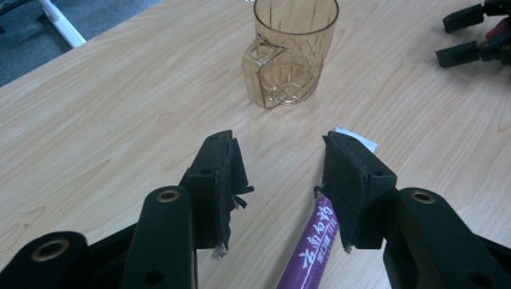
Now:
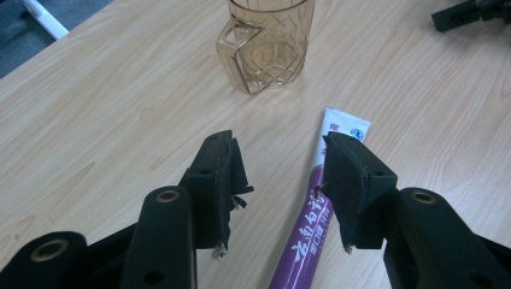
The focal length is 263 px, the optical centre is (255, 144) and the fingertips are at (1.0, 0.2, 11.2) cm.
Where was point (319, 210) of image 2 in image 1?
[327, 221]
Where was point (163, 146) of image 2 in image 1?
[178, 150]
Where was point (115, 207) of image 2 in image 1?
[126, 204]
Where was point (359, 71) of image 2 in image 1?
[368, 96]
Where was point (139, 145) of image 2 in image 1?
[154, 146]
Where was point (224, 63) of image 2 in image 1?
[247, 76]
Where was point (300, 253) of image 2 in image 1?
[308, 260]
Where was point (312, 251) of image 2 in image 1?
[319, 259]
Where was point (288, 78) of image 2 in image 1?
[302, 97]
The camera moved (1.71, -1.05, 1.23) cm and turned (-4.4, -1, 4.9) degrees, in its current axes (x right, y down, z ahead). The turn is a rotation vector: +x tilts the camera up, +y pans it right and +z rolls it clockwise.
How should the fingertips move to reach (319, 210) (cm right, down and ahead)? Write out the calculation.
Same point in image 1: (327, 221)
Lens distortion: small
Corrected for the turn = (327, 221) rotated by (4.4, 1, -4.9) degrees = (336, 193)
Disparity in x = 336 − 319 = 17 px
Pixels from centre = 336 − 255 = 81 px
Depth = (focal length × move right − pixels from centre × move ahead) ÷ disparity = (263 × 1.71 − 81 × 1.23) ÷ 17 = (449.73 − 99.63) ÷ 17 = 350.1 ÷ 17 = 20.6 cm
Right of the camera = (x − centre x) × depth ÷ focal length = (319 − 255) × 20.6 ÷ 263 = 5.0 cm
Down from the camera = (y − centre y) × depth ÷ focal length = (210 − 144) × 20.6 ÷ 263 = 5.2 cm
From the fingertips = (right, down, depth) − fingertips = (5.0, 5.2, 20.6) − (1.0, 0.2, 11.2) = (4.0, 5.0, 9.4) cm
Would the fingertips close on that exact spot? no
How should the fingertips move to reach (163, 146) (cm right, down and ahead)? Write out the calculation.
Same point in image 1: (178, 150)
Lens distortion: small
Corrected for the turn = (178, 150) rotated by (4.4, 1, -4.9) degrees = (183, 136)
Disparity in x = 183 − 163 = 20 px
Pixels from centre = 183 − 255 = -72 px
Depth = (focal length × move right − pixels from centre × move ahead) ÷ disparity = (263 × 1.71 − (-72) × 1.23) ÷ 20 = (449.73 − (-88.56)) ÷ 20 = 538.29 ÷ 20 = 26.9 cm
Right of the camera = (x − centre x) × depth ÷ focal length = (163 − 255) × 26.9 ÷ 263 = -9.4 cm
Down from the camera = (y − centre y) × depth ÷ focal length = (146 − 144) × 26.9 ÷ 263 = 0.2 cm
From the fingertips = (right, down, depth) − fingertips = (-9.4, 0.2, 26.9) − (1.0, 0.2, 11.2) = (-10.4, 0.0, 15.7) cm
Would the fingertips close on that exact spot? no
